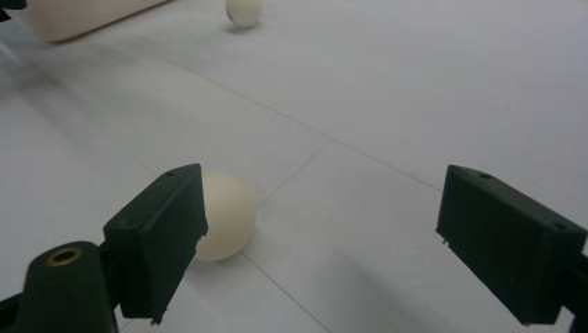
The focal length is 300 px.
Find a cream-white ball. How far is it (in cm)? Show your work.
Pixel: (229, 201)
Opposite edges: (223, 259), (231, 176)
Span in the image = √((231 - 223)² + (259 - 176)²) = 83 px
Actual span ≈ 3.6 cm
Distance from the camera = focal length · actual span / span in the image = 300 · 3.6 / 83 = 13.0 cm
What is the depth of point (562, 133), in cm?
18.0
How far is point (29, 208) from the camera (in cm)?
18.0
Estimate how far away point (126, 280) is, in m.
0.062
